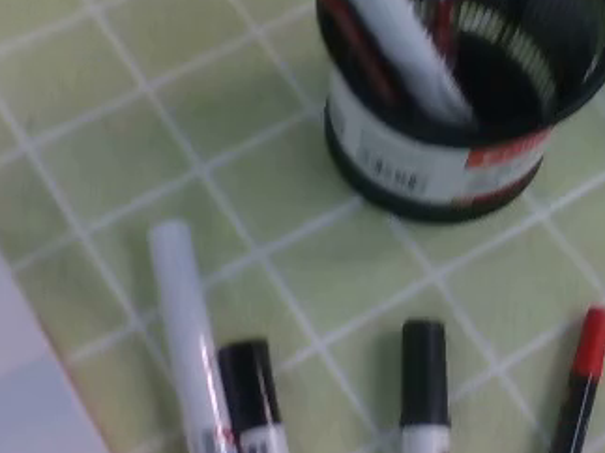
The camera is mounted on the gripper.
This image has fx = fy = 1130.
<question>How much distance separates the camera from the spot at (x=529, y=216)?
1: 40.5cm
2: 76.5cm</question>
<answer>1: 40.5cm</answer>
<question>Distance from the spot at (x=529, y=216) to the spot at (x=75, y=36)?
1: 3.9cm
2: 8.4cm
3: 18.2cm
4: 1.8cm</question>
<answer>3: 18.2cm</answer>
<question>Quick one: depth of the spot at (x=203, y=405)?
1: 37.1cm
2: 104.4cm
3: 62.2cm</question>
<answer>1: 37.1cm</answer>
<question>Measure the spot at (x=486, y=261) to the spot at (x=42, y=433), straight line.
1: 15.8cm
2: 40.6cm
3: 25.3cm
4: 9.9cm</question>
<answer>1: 15.8cm</answer>
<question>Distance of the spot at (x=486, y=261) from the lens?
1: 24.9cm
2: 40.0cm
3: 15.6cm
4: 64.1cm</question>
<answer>2: 40.0cm</answer>
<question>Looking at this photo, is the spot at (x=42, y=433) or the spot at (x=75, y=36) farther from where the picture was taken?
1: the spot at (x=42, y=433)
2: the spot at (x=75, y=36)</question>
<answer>2: the spot at (x=75, y=36)</answer>
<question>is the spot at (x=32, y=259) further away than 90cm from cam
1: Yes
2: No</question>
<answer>2: No</answer>
